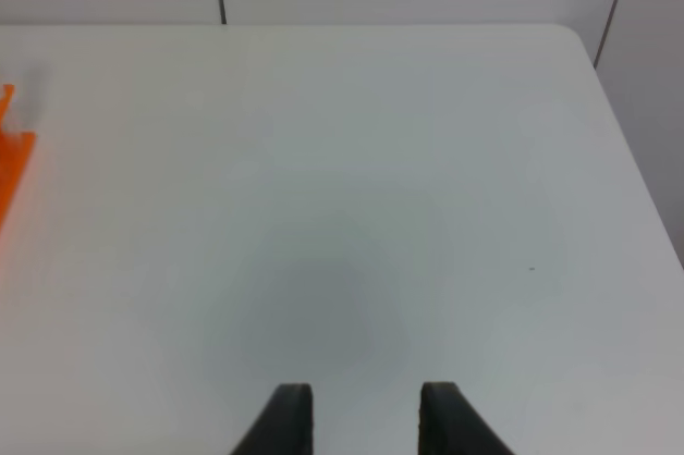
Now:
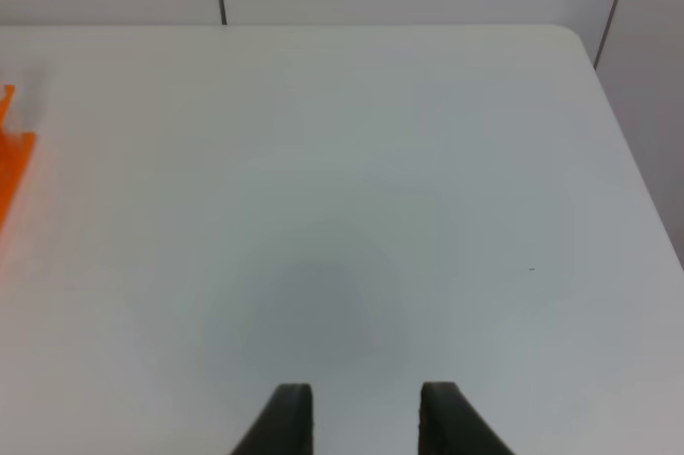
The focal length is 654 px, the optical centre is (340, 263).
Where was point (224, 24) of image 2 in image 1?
[224, 23]
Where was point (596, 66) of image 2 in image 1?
[596, 66]
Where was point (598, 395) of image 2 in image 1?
[597, 395]
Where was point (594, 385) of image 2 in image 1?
[593, 385]
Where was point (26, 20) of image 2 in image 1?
[25, 19]
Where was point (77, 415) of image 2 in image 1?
[76, 415]
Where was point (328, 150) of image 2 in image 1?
[327, 150]
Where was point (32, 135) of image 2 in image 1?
[31, 135]
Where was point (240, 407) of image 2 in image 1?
[239, 407]
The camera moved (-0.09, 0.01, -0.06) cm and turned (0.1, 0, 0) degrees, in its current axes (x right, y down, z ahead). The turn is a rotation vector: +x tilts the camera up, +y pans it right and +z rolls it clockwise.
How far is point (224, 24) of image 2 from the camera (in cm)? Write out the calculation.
Same point in image 1: (224, 23)
Lens distortion: small
Corrected for the turn = (224, 23) rotated by (-0.1, 0, 0) degrees = (224, 24)
Disparity in x = 224 - 224 = 0 px, too small to triangulate
Depth ≈ 67.4 cm
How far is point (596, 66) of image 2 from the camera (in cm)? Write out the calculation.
Same point in image 1: (596, 66)
Lens distortion: small
Corrected for the turn = (596, 66) rotated by (-0.1, 0, 0) degrees = (596, 67)
Disparity in y = 67 - 66 = 1 px, too small to triangulate
Depth ≈ 73.7 cm
